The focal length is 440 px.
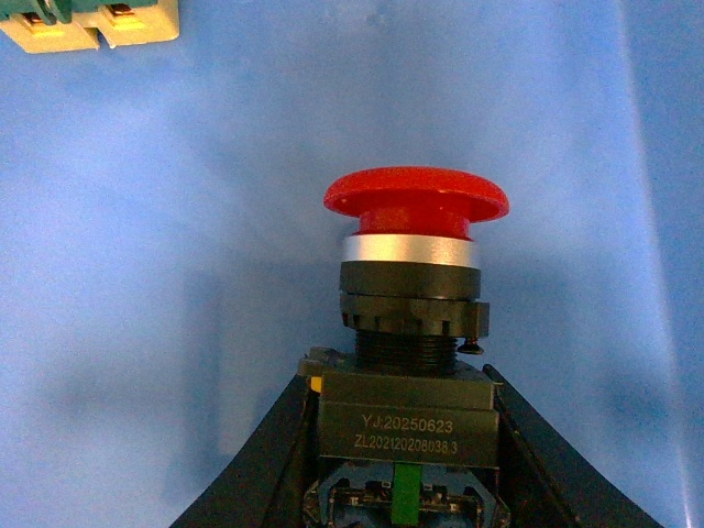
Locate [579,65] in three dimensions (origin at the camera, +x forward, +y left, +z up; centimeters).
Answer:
(13.0, -6.8, 6.1)

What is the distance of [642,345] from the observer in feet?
0.385

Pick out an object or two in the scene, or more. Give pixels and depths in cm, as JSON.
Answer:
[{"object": "blue tray", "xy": [166, 276], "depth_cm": 12.3}, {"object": "green-topped cream block", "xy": [89, 22], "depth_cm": 11.6}, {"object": "button", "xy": [417, 210], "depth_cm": 8.6}]

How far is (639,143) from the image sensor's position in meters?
0.124

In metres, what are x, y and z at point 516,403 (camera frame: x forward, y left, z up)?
(0.083, -0.031, -0.025)

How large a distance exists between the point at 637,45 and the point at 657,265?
0.063 m

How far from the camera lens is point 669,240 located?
116 mm

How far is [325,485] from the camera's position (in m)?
0.080

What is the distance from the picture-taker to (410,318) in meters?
0.081

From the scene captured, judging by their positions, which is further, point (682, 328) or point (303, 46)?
point (303, 46)

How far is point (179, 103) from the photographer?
0.427ft

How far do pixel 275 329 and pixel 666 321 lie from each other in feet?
0.343

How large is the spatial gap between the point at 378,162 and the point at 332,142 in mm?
15

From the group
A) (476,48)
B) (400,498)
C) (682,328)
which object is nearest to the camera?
(400,498)

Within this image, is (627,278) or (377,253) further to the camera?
(627,278)

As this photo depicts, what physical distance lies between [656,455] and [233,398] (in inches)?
4.44

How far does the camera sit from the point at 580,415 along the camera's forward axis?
11.5 cm

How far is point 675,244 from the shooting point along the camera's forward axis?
114 millimetres
